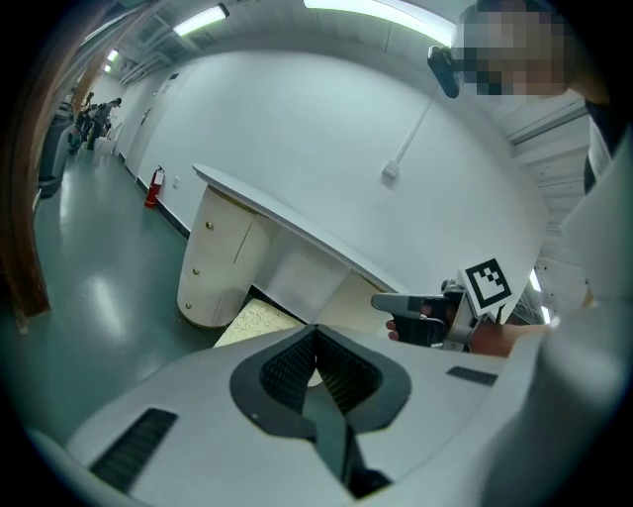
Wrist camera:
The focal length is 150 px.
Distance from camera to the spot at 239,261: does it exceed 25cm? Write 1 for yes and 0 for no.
1
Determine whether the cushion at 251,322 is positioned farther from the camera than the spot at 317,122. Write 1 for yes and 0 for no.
0
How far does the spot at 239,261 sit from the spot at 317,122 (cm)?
About 109.0cm.
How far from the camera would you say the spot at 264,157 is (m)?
About 0.985m.
